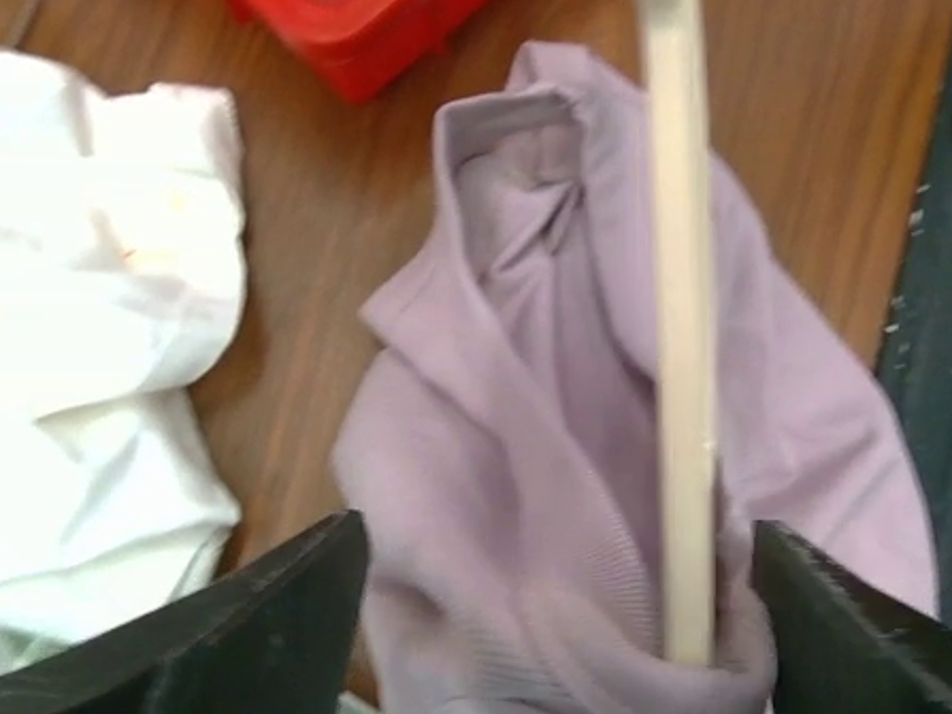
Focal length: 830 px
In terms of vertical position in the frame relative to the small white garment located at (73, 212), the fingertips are further down.
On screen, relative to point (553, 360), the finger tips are lower.
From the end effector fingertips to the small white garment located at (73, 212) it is 10.4 in.
